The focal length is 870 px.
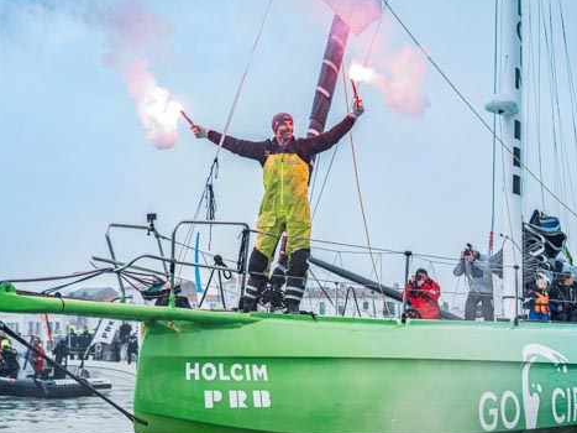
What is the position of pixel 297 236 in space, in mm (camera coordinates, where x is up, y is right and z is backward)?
(-178, 75, -7590)

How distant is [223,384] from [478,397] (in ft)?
8.06

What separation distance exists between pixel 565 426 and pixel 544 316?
1.78 metres

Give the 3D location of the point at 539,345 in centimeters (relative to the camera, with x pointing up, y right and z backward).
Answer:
(-126, 245, -857)

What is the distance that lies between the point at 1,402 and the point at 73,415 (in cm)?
425

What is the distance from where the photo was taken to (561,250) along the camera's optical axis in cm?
1241

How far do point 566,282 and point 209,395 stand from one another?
5617 mm

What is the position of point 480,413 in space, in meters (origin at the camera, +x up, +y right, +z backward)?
(-1.74, 1.69, -7.72)

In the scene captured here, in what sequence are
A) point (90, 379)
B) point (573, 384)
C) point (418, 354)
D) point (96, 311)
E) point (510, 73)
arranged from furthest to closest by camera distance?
point (90, 379) → point (510, 73) → point (573, 384) → point (418, 354) → point (96, 311)

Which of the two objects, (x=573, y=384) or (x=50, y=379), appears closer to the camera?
(x=573, y=384)

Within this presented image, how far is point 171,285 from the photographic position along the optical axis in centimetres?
657

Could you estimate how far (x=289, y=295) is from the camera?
7.57 meters

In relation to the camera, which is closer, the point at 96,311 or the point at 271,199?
the point at 96,311

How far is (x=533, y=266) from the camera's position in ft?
38.0

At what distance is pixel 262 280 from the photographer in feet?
24.8

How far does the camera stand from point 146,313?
20.9 feet

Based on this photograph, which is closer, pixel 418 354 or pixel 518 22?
pixel 418 354

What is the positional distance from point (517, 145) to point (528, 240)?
1344 mm

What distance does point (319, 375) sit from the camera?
6777 mm

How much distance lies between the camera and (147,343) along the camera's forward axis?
7064mm

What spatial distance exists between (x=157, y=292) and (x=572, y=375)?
4437 mm

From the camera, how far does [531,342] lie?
852 centimetres

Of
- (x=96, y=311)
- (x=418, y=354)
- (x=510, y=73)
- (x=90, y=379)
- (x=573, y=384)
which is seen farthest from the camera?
(x=90, y=379)
